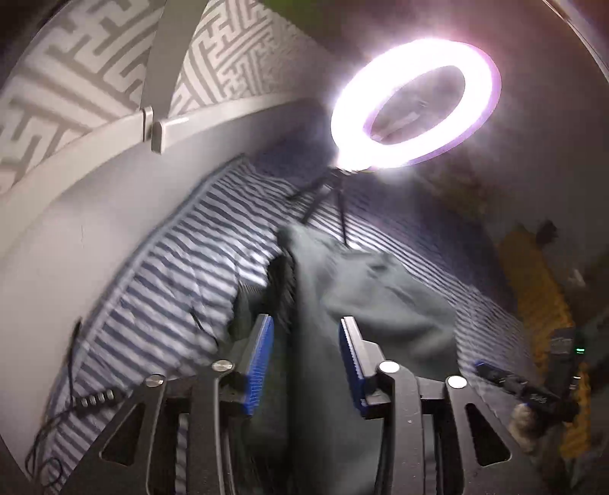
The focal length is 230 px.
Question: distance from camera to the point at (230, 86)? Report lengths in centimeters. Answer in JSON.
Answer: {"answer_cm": 19.7}

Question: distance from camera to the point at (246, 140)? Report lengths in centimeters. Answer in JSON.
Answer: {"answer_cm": 46.6}

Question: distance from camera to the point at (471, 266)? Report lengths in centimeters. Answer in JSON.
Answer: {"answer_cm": 75.6}

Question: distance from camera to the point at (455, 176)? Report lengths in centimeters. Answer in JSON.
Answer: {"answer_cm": 110.6}

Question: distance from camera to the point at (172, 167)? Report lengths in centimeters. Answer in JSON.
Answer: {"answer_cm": 27.5}

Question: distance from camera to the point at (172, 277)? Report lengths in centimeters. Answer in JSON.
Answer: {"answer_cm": 29.3}

